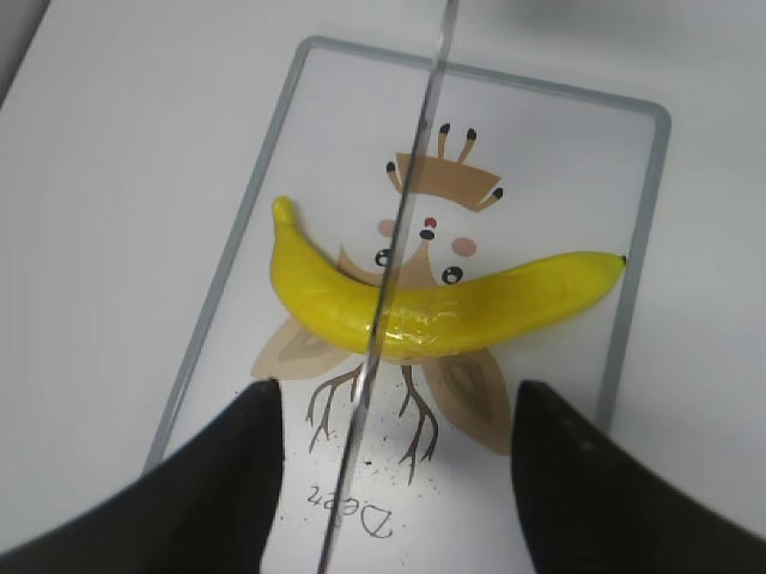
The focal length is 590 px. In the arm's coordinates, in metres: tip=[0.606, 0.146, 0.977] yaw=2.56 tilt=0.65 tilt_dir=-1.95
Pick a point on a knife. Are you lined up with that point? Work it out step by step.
Knife: pixel (360, 405)
Spot straight below the gripper: (448, 434)
Error right in the image ~ -0.047 m
Error up in the image ~ 0.015 m
Image right, in the arm's axes = (cos(yaw), sin(yaw)) = (cos(2.56), sin(2.56)) = (-0.836, 0.549)
Image up, in the arm's axes = (-sin(yaw), cos(yaw)) = (-0.549, -0.836)
Move = error right * image right + error up * image up = -0.047 * (-0.836, 0.549) + 0.015 * (-0.549, -0.836) = (0.031, -0.038) m
Goal = tip + move = (0.606, 0.146) + (0.031, -0.038) = (0.637, 0.108) m
Distance to move = sqrt(0.031**2 + (-0.038)**2) = 0.049 m
Lined up (within 0.02 m)? 0.049 >= 0.02, so no
